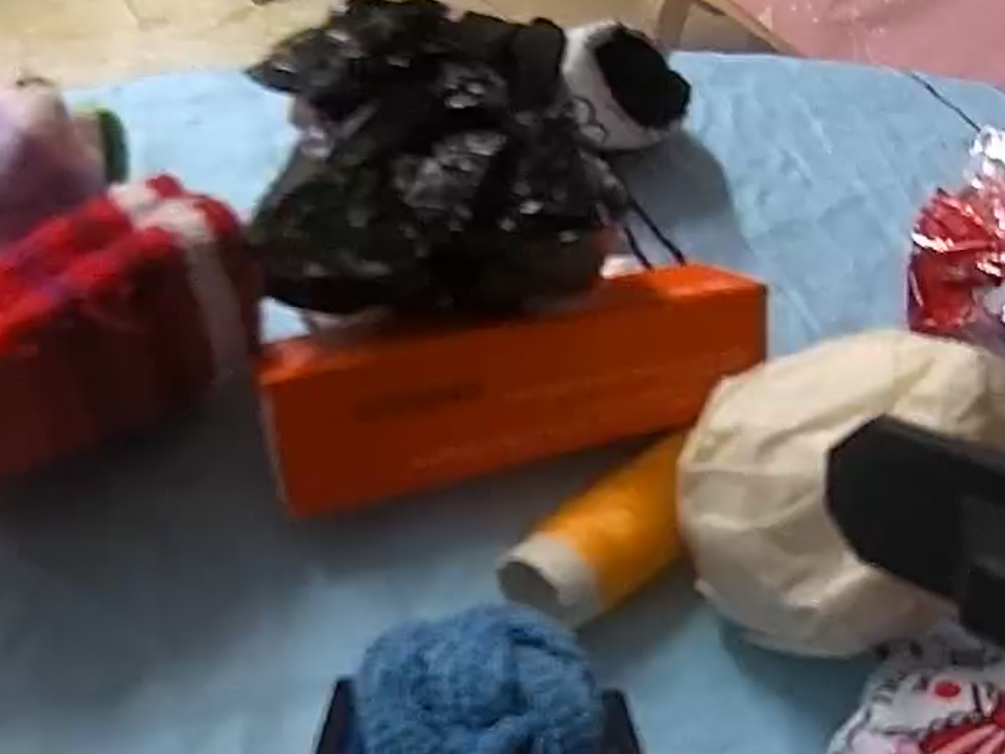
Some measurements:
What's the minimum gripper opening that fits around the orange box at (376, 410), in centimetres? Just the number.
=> 2.4
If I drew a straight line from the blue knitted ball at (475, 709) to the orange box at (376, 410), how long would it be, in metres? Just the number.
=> 0.054
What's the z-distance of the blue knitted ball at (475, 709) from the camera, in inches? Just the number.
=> 4.0
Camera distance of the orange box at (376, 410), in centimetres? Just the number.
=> 13.8
